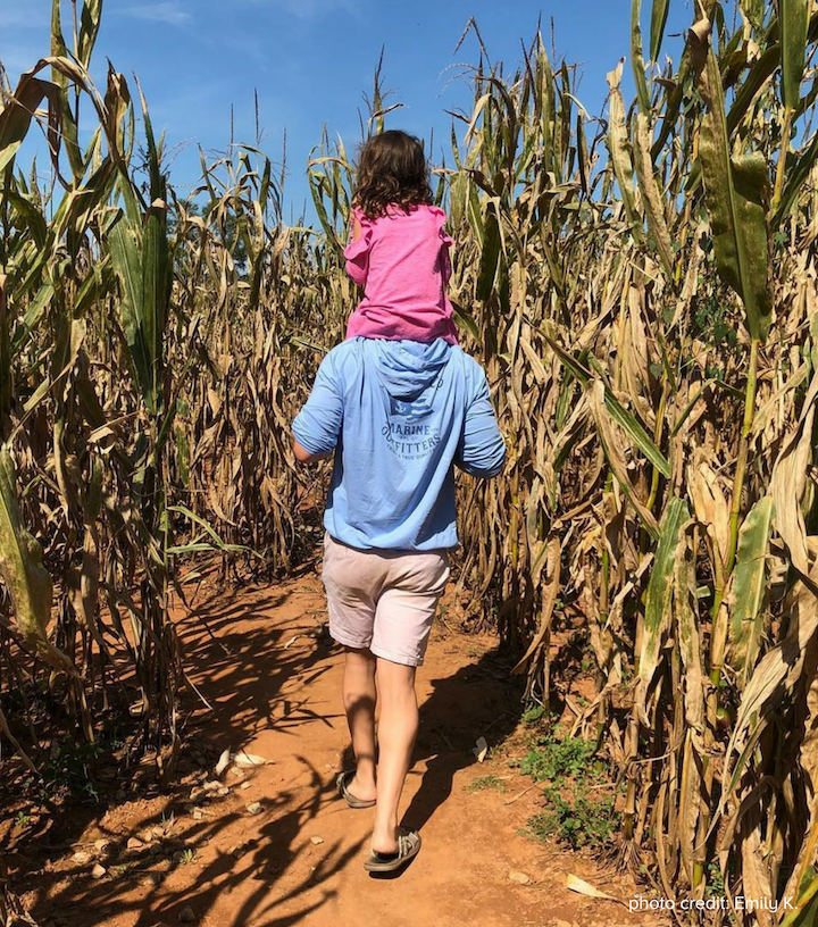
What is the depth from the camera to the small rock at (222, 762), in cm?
250.8
